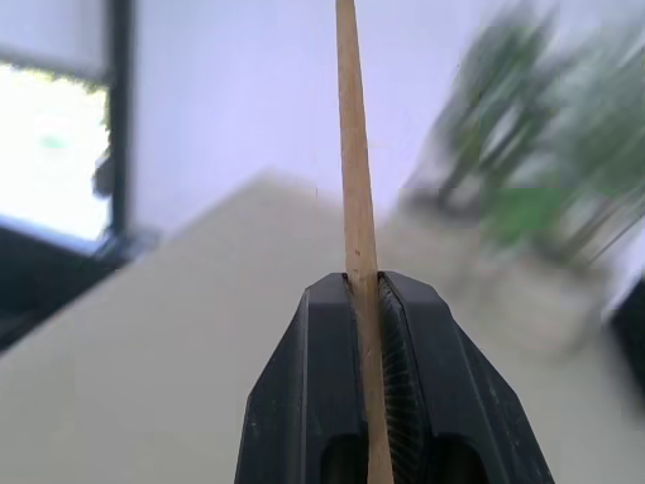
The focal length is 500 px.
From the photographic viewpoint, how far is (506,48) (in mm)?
435

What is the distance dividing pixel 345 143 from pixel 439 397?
6.8 cm

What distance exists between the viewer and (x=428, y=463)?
0.06 m

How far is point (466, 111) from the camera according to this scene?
46.0 centimetres

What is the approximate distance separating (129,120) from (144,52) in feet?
0.42

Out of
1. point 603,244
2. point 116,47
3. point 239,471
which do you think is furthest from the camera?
point 116,47

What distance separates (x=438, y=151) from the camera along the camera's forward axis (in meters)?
0.48

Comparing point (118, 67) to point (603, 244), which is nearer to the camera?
point (603, 244)

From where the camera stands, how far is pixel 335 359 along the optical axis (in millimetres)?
66

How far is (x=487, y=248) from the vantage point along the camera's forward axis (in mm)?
484

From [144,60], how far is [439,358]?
85.8 centimetres

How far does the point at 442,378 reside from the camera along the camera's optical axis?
6.5 centimetres

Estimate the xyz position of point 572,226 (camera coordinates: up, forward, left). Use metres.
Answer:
(0.013, 0.442, -0.220)

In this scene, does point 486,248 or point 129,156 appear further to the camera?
point 129,156

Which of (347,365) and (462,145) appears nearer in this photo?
(347,365)

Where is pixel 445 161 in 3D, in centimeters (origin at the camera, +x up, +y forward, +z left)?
(7.6, 47.7, -11.6)

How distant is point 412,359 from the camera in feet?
0.22

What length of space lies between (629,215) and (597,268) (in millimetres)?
56

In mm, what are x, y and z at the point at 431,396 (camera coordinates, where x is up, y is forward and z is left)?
(-19, 62, -14)

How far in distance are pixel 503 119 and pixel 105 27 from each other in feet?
2.15

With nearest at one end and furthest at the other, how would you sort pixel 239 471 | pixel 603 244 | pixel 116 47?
pixel 239 471, pixel 603 244, pixel 116 47

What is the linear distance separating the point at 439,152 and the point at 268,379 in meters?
0.44

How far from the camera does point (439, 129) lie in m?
0.47
